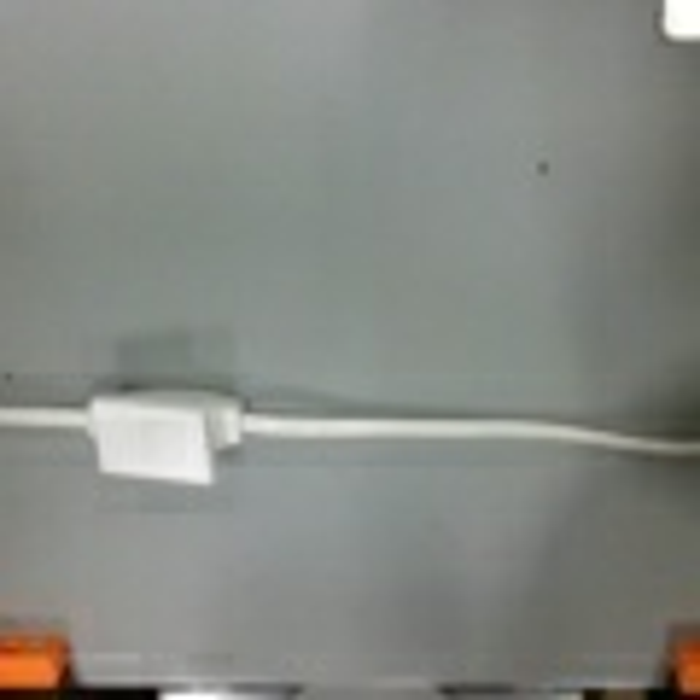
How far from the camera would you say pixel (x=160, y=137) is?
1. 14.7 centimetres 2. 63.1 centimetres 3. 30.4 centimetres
3
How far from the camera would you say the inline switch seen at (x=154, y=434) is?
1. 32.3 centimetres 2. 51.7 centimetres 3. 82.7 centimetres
1
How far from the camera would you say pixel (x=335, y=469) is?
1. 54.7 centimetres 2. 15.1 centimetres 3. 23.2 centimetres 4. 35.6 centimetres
4
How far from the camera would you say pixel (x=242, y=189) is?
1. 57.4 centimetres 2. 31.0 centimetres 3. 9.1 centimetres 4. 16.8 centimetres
2
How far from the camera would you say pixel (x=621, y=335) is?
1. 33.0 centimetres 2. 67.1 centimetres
1
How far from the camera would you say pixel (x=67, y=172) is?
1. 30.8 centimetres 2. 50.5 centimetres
1
